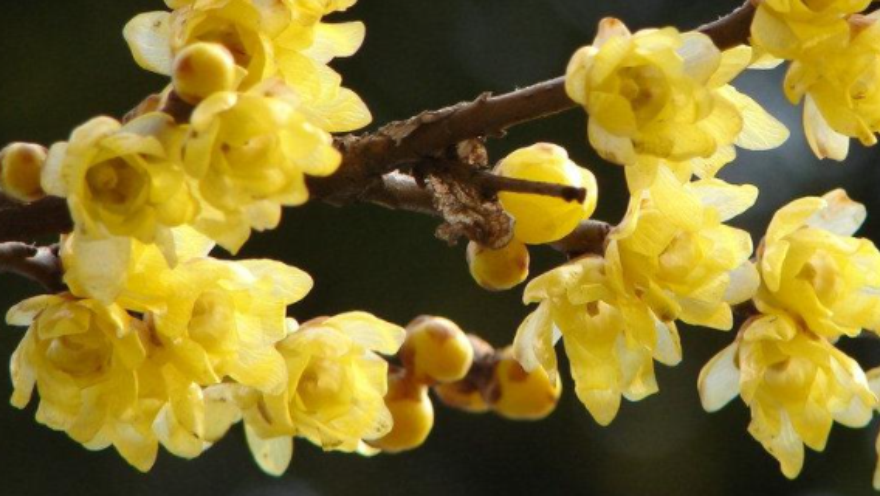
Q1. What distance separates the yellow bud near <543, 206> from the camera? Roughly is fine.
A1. 11 inches.

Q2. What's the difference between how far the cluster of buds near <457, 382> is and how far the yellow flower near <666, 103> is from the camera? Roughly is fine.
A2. Depth difference is 3 inches.

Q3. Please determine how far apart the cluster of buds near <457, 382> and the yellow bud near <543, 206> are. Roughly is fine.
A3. Around 3 inches.

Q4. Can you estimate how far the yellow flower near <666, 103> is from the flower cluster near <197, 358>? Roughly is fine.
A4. 2 inches or so.

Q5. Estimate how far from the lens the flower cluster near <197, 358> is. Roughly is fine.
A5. That's 11 inches.

